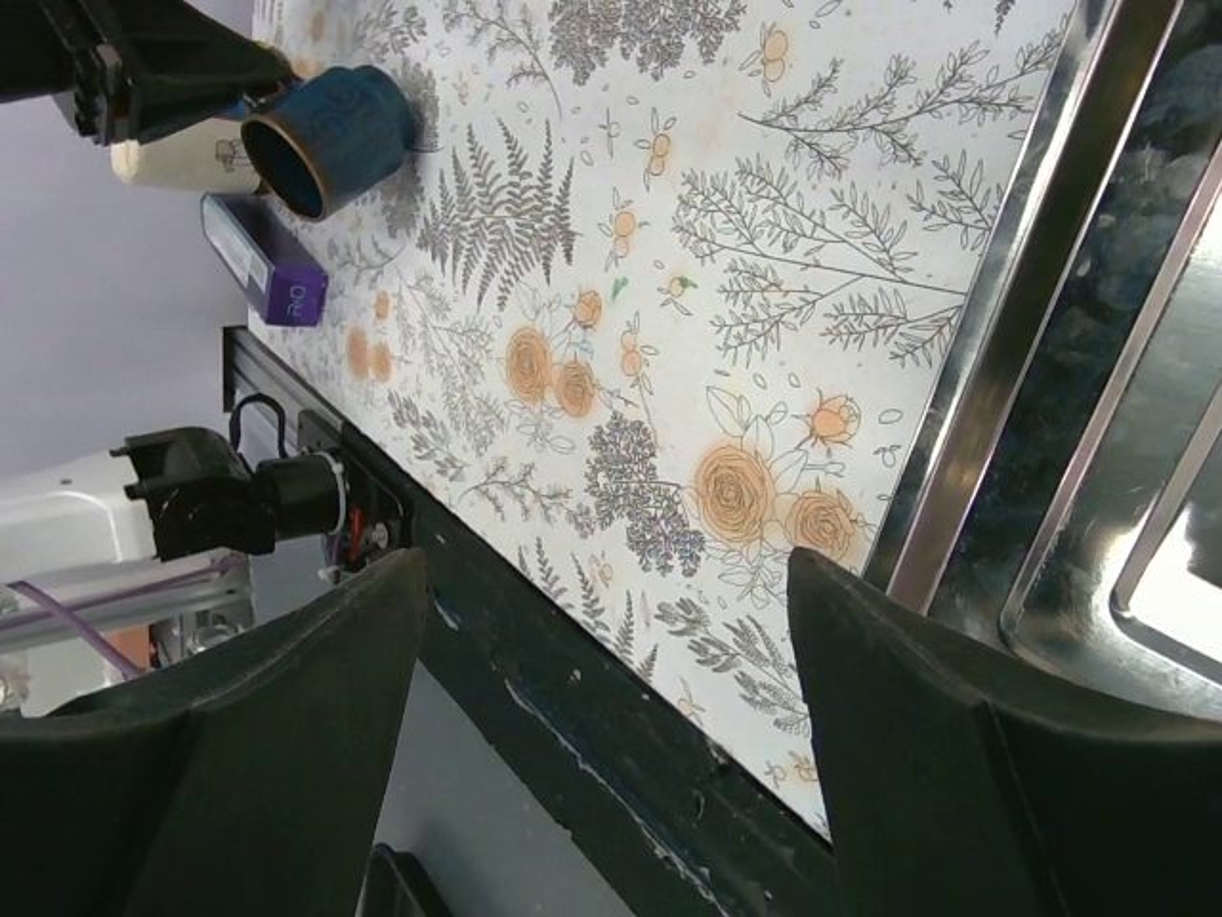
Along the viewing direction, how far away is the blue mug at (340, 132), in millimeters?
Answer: approximately 406 mm
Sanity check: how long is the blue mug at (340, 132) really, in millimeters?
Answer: approximately 93 mm
